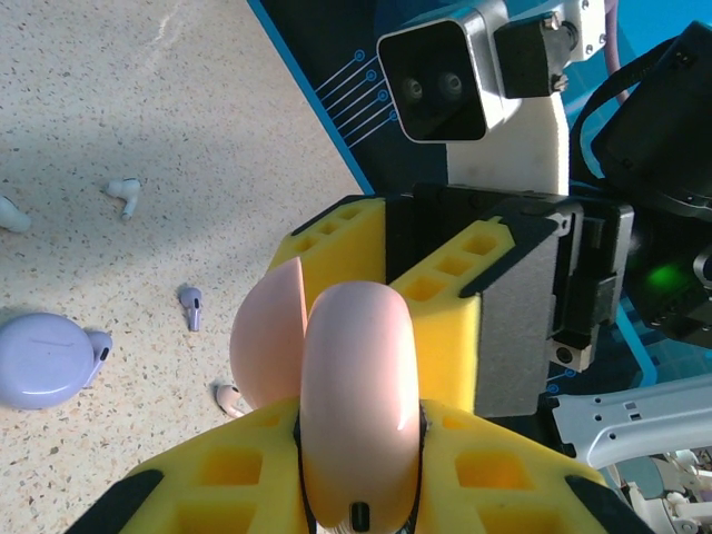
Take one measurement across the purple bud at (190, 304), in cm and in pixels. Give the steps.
Physical size ≈ 3.2 cm
Edge pixels: (190, 286), (190, 329)
Size in pixels = 329 - 286 = 43 px
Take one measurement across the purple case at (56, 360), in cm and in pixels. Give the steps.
Physical size ≈ 4.7 cm
Edge pixels: (56, 314), (56, 405)
Size in pixels = 405 - 314 = 91 px
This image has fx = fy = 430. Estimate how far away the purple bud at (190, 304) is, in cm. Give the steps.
Depth = focal length · physical size / size in pixels = 430 · 3.2 / 43 = 32.0 cm
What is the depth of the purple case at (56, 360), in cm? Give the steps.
Depth = focal length · physical size / size in pixels = 430 · 4.7 / 91 = 22.2 cm
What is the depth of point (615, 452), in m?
0.383
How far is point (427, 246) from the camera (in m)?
0.182
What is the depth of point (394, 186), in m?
0.736
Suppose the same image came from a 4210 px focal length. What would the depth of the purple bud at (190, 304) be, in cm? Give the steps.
Depth = focal length · physical size / size in pixels = 4210 · 3.2 / 43 = 313.3 cm
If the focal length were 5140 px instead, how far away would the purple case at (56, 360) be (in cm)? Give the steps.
Depth = focal length · physical size / size in pixels = 5140 · 4.7 / 91 = 265.5 cm
